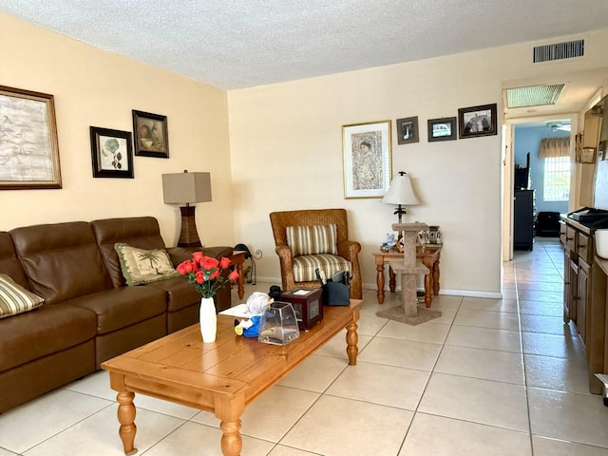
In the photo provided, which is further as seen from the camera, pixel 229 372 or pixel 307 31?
pixel 307 31

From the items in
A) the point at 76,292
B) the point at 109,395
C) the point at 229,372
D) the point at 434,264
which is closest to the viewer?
the point at 229,372

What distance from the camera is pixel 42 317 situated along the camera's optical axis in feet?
7.54

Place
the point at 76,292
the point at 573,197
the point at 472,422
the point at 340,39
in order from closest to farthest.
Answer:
the point at 472,422
the point at 76,292
the point at 340,39
the point at 573,197

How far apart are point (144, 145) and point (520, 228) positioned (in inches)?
255

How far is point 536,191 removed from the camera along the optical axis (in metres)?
9.73

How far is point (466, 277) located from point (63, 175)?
3888 millimetres

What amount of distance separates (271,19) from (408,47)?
4.57 ft

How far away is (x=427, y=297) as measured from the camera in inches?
150

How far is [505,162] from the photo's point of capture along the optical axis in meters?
6.00

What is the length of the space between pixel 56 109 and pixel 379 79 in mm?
3086

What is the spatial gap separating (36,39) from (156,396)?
2933 millimetres

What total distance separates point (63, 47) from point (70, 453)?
300 centimetres

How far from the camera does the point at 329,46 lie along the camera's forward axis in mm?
3660

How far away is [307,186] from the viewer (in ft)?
15.9

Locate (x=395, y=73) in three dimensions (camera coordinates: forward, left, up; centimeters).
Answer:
(428, -97, 164)

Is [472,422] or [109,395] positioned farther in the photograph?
[109,395]

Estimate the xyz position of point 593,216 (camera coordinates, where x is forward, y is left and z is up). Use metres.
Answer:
(2.47, -1.77, 0.07)

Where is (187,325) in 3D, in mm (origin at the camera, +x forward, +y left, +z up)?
(3232, 933, -781)

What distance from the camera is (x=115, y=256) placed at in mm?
3244

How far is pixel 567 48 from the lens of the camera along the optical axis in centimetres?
365

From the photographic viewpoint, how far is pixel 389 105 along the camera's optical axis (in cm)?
436

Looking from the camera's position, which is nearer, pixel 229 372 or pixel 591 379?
pixel 229 372
